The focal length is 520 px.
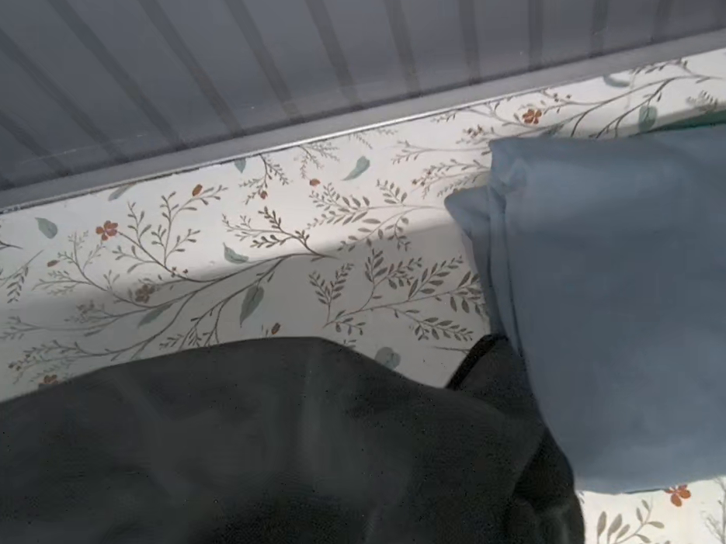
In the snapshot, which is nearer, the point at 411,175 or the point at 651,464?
the point at 651,464

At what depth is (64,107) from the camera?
0.52 m

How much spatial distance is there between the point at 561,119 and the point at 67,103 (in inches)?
16.18

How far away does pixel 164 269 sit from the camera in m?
0.47

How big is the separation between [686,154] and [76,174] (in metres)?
0.54

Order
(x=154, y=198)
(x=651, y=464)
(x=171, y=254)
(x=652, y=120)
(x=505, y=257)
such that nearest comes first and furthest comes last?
(x=651, y=464) < (x=505, y=257) < (x=652, y=120) < (x=171, y=254) < (x=154, y=198)

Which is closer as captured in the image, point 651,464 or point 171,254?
point 651,464

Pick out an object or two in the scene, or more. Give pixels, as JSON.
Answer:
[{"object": "black t-shirt", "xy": [129, 520]}]

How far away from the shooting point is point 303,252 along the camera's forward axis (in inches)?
17.26

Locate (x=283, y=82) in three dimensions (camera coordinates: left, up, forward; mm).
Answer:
(61, 150, 498)

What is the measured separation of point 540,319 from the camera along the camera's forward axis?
29.1cm

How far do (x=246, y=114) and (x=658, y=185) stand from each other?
369 mm

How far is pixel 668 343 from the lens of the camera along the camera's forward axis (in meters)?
0.26

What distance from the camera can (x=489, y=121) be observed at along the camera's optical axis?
0.45 metres

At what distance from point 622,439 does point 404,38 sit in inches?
13.75

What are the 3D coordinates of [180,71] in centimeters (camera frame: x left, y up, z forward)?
(13.9, 14.9, 49.0)

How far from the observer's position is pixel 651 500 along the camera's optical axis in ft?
0.91

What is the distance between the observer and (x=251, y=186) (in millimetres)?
485
